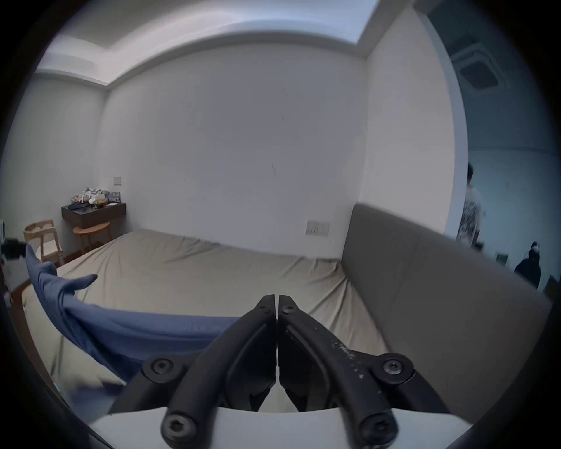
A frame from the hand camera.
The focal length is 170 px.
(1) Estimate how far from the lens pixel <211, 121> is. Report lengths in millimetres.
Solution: 1090
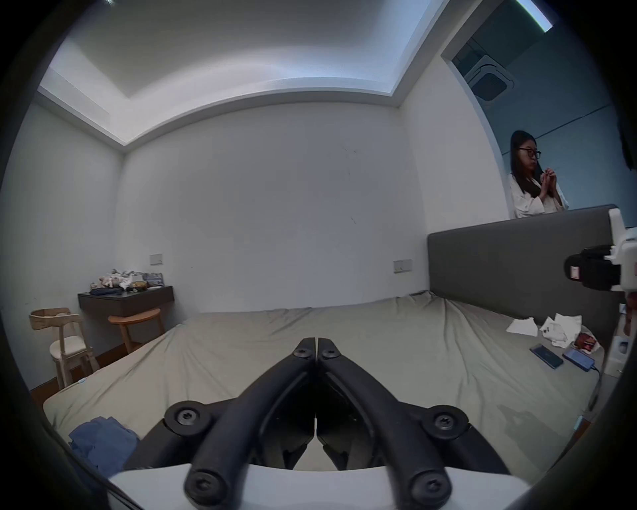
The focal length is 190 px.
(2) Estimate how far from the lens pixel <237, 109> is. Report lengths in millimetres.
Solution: 1347
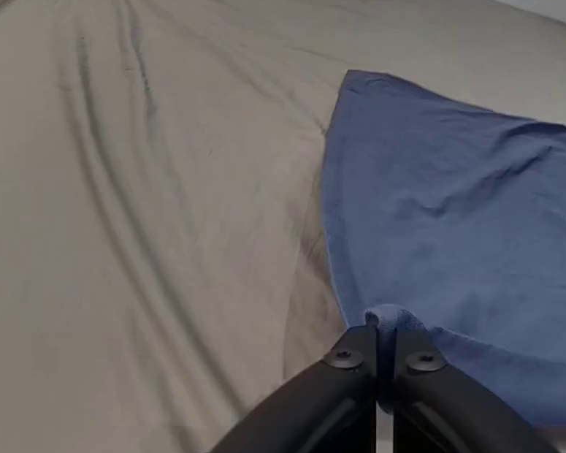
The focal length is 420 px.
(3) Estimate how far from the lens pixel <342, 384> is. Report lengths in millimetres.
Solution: 86
